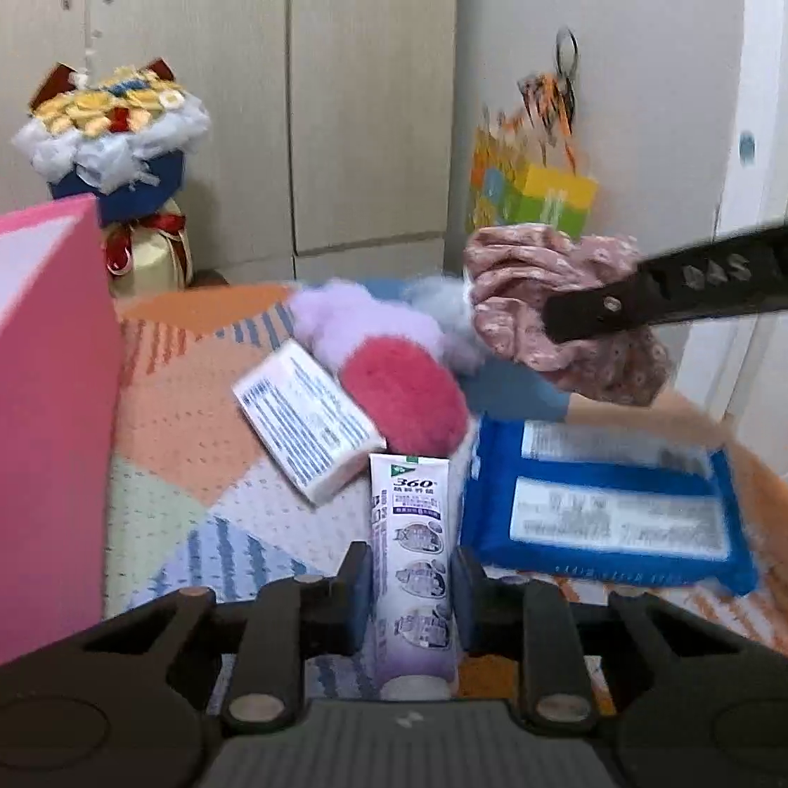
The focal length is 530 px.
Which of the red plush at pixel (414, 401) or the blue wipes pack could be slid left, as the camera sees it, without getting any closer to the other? The red plush.
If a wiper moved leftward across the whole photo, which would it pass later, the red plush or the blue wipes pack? The red plush.
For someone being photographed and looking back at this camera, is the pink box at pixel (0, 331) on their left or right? Right.
